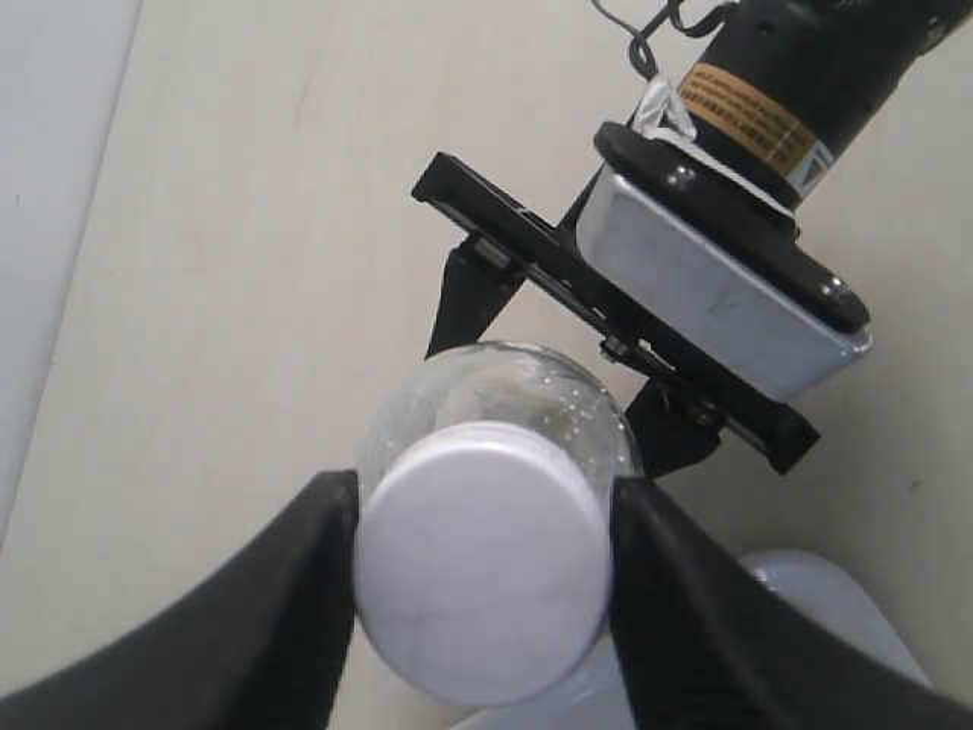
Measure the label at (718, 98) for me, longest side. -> Around 52 mm.
